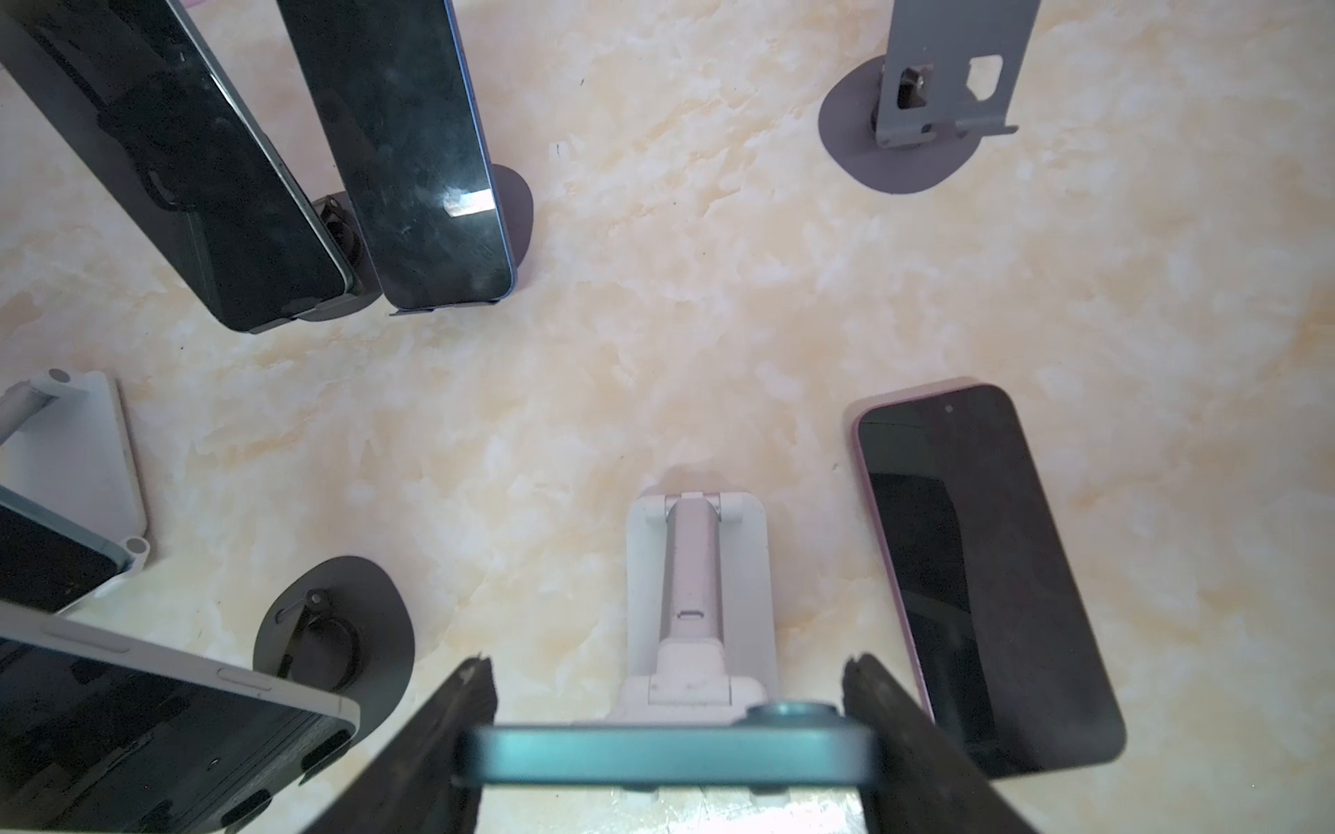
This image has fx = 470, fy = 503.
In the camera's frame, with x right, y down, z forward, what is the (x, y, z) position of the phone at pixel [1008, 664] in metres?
(0.140, 0.094, 0.190)

